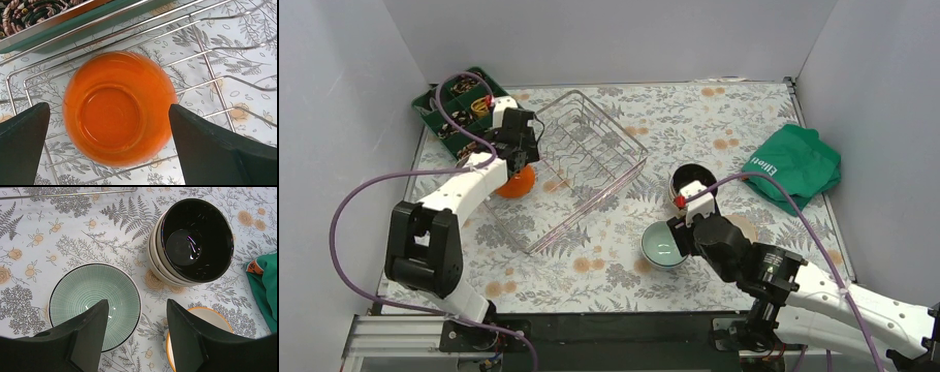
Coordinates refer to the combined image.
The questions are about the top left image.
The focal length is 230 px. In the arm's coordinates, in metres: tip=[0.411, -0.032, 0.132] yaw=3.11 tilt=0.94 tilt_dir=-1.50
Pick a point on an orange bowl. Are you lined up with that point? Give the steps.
Orange bowl: pixel (118, 114)
Going straight down, the gripper lands at: (113, 106)
Error right in the image ~ 0.003 m
Error up in the image ~ -0.006 m
Image right, in the arm's axes = (cos(yaw), sin(yaw)) = (cos(3.11), sin(3.11)) = (-1.000, 0.032)
Image up, in the arm's axes = (-sin(yaw), cos(yaw)) = (-0.032, -1.000)
Move = error right * image right + error up * image up = 0.003 * (-1.000, 0.032) + (-0.006) * (-0.032, -1.000) = (-0.003, 0.006) m
New position = tip + move = (0.411, -0.032) + (-0.003, 0.006) = (0.408, -0.026) m
Distance to move = sqrt((-0.003)**2 + 0.006**2) = 0.007 m
Lined up (within 0.02 m)? 0.007 < 0.02, so yes
